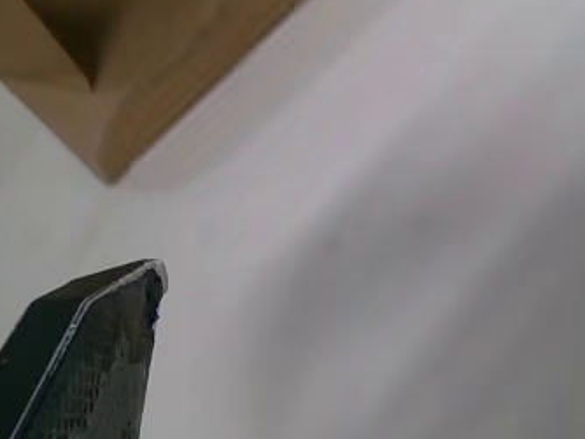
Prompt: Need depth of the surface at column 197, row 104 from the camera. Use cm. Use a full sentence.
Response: The range from the camera to the surface at column 197, row 104 is 18.3 cm.

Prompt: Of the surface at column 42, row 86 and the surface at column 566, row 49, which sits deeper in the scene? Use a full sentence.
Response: Of the surface at column 42, row 86 and the surface at column 566, row 49, the more distant from the viewpoint is the surface at column 42, row 86.

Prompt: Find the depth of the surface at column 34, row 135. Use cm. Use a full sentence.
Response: The distance from the camera to the surface at column 34, row 135 is 19.4 cm.

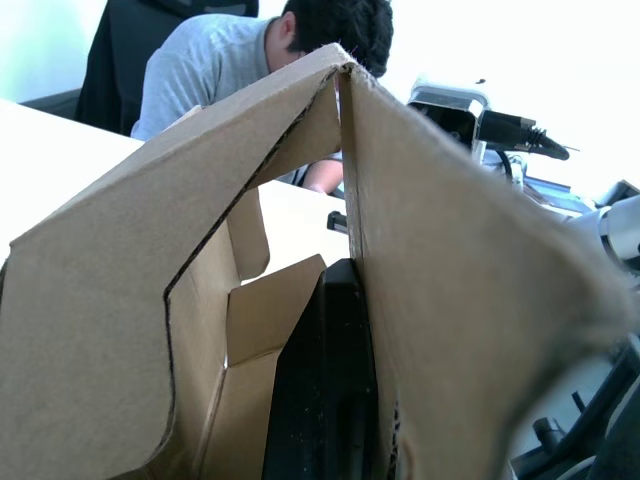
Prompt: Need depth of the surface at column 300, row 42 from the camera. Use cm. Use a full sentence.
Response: The range from the camera to the surface at column 300, row 42 is 81.3 cm.

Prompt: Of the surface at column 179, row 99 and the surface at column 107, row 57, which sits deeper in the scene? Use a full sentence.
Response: Of the surface at column 179, row 99 and the surface at column 107, row 57, the more distant from the viewpoint is the surface at column 107, row 57.

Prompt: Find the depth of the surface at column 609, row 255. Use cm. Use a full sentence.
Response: The distance from the camera to the surface at column 609, row 255 is 31.8 cm.

